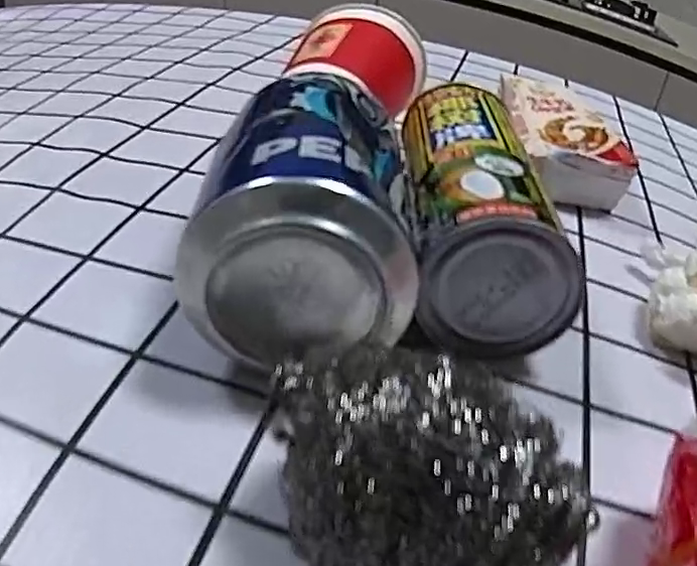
depth of the steel scourer near x=427, y=479:
11 cm.
deeper object, pixel x=277, y=17 vs the green can:
Pixel x=277, y=17.
the blue soda can near x=302, y=231 distance from viewpoint:
15 cm.
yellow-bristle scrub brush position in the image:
Not visible.
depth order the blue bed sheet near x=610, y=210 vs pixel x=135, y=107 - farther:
Not in view.
